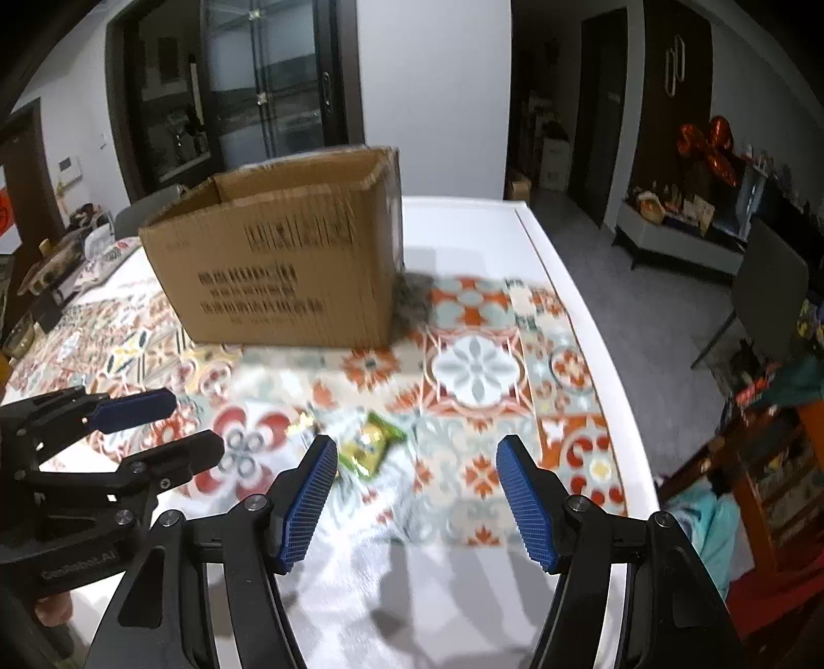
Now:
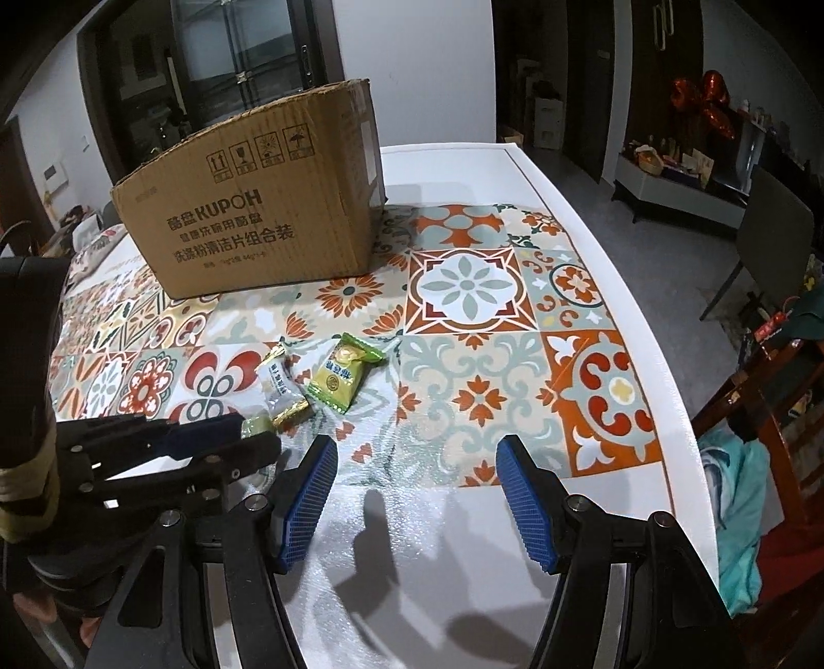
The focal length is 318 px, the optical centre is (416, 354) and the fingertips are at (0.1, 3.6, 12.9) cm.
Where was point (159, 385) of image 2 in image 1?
[186, 431]
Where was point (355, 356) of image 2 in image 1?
[379, 434]
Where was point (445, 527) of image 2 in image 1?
[452, 576]
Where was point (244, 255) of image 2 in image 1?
[273, 319]
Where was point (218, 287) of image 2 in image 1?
[241, 339]
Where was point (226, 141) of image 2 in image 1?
[266, 216]
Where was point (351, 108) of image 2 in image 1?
[385, 192]
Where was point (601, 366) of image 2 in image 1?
[585, 448]
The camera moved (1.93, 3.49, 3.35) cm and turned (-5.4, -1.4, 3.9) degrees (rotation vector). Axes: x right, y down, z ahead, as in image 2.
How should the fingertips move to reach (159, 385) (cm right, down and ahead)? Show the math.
Match in image 1: (186, 431)
Lens distortion: too large to triangulate
Estimated depth: about 20.3 cm
Right of the camera: about -21.7 cm
Down from the camera: about 2.6 cm
From the fingertips = (right, down, depth) - fingertips = (-21.7, 2.6, 20.3) - (0.1, 3.6, 12.9) = (-21.8, -1.0, 7.4) cm
If I closed now, would that point be between the fingertips? no
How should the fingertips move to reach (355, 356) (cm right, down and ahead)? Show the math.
Match in image 1: (379, 434)
Lens distortion: small
With the camera's turn undone = (379, 434) rotated by (5.4, 1.4, -3.9) degrees = (392, 405)
Shift in y = 405 - 356 = 49 px
Pixels from centre = 405 - 354 = 51 px
Depth = (focal length * move down - pixels from centre * move ahead) / shift = (318 * 3.49 - 51 * 3.35) / 49 = (1109.82 - 170.85) / 49 = 938.97 / 49 = 19.2 cm
Right of the camera = (x - centre x) * depth / focal length = (355 - 416) * 19.2 / 318 = -3.7 cm
Down from the camera = (y - centre y) * depth / focal length = (356 - 354) * 19.2 / 318 = 0.1 cm
From the fingertips = (right, down, depth) - fingertips = (-3.7, 0.1, 19.2) - (0.1, 3.6, 12.9) = (-3.8, -3.5, 6.3) cm
If I closed now, would that point be between the fingertips? no
